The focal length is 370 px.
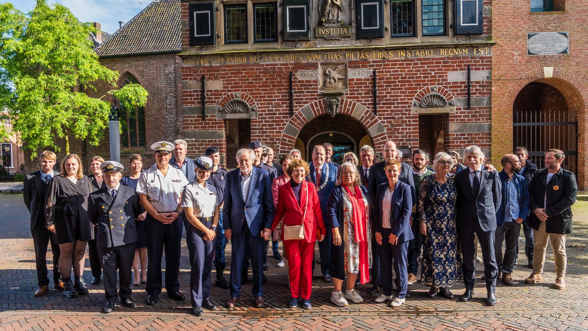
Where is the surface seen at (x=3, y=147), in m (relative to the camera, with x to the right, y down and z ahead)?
(-28.74, -1.76, 36.62)

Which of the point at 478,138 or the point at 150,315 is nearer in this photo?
the point at 150,315

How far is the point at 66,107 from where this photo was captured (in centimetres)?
2008

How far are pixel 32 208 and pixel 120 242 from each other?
1.67m

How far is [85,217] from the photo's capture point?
5.00 m

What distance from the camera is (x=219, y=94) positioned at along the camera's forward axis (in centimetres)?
1062

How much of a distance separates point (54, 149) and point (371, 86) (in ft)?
67.8

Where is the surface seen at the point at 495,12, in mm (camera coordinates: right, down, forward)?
(8361, -6340, 15328)

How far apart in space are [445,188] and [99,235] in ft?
13.9

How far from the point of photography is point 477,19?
984 cm

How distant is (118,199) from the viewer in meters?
4.48

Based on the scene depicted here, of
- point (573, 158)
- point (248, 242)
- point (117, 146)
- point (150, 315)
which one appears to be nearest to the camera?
point (150, 315)

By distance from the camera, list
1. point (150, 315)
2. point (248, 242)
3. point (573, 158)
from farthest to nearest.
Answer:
point (573, 158) > point (248, 242) > point (150, 315)

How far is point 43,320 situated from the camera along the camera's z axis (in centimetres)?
425

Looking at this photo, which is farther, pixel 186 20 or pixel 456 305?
pixel 186 20

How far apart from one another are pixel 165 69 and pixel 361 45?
49.6 ft

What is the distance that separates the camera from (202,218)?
14.5ft

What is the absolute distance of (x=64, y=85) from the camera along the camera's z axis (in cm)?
1986

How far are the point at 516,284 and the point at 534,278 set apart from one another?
26cm

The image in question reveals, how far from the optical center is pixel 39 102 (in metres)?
19.0

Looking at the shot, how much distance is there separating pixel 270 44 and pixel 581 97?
13.1m

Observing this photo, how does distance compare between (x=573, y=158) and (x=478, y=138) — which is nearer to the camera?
(x=478, y=138)

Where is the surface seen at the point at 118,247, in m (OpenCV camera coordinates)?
(-2.12, 0.99, 4.46)
